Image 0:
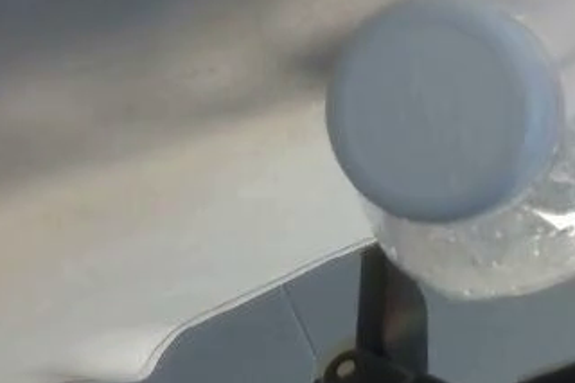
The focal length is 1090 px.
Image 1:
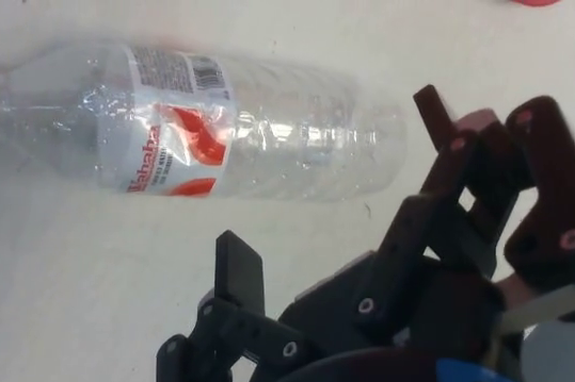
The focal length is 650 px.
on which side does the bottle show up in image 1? Left.
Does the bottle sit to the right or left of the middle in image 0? Right.
